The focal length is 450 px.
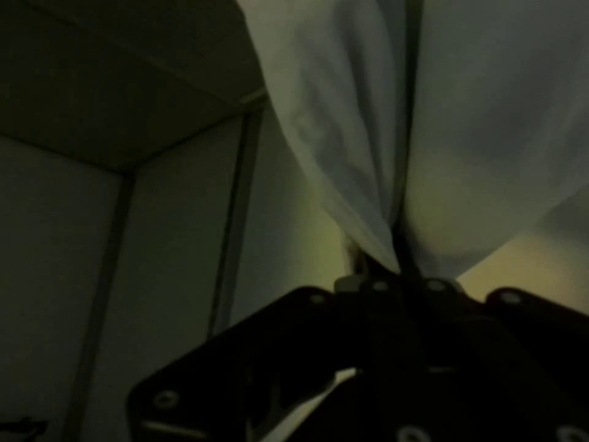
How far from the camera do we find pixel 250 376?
3.75 inches

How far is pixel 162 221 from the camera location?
1.073 metres

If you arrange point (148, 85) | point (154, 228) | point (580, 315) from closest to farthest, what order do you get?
point (580, 315), point (148, 85), point (154, 228)

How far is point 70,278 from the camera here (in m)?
1.207

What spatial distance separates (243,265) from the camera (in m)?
0.775

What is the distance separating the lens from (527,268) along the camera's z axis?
441 mm

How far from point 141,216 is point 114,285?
0.204 metres

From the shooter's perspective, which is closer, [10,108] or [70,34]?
[70,34]

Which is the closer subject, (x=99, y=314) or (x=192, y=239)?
(x=192, y=239)

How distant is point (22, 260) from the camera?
3.728 feet

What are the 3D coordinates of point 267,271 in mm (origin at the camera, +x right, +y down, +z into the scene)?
(-42, 79, 714)

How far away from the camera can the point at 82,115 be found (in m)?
0.964

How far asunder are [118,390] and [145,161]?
1.879 feet

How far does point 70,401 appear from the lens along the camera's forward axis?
1.166 m

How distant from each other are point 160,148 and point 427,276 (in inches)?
40.29

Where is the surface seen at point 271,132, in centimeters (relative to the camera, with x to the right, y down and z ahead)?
(-4.2, -15.9, 81.3)

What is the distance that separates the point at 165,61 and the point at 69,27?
0.468 ft

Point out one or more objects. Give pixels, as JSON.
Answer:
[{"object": "towel", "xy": [491, 123]}]
